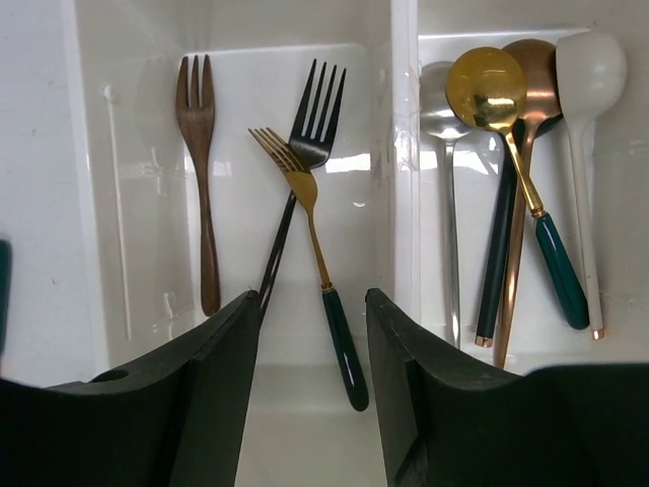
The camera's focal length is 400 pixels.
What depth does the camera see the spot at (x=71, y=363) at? About 27.9 cm.
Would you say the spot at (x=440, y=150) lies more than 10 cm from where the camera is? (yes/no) Yes.
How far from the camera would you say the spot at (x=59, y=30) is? 25.5 cm or so.
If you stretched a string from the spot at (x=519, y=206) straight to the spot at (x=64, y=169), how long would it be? Approximately 29.3 cm.
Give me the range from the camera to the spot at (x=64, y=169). Around 26.5 cm.
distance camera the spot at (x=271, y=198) 25.5 cm or so.
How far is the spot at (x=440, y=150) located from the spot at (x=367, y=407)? I get 17.3 cm.
